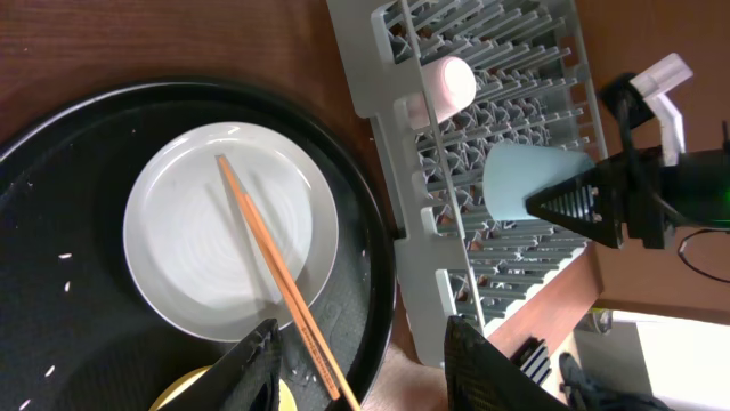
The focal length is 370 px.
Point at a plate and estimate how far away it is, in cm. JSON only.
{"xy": [201, 275], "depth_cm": 31.0}
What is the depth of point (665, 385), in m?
1.980
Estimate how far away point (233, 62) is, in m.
0.354
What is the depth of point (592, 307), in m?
0.840
